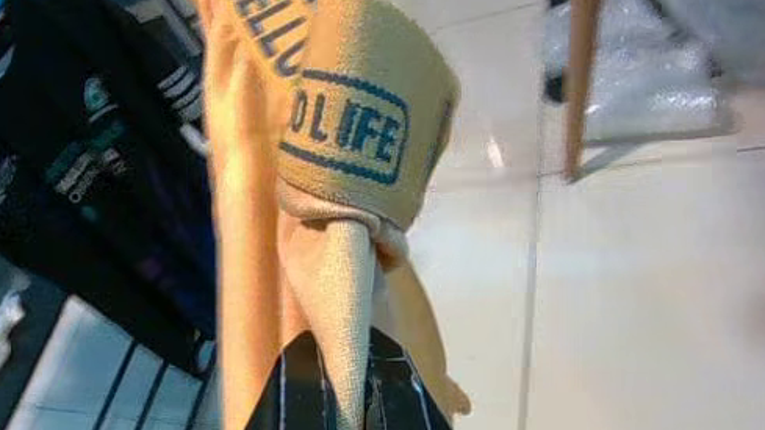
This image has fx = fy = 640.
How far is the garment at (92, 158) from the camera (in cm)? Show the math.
Actual span ~ 35.6 cm
Opposite edges: (22, 265), (164, 51)
Span in pixels = sqrt((164 - 22)**2 + (265 - 51)**2) = 257 px
Distance = focal length * actual span / span in pixels = 640 * 35.6 / 257 = 88.7 cm
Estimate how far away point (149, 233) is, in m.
0.961
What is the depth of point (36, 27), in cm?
80.1
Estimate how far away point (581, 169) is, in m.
1.199
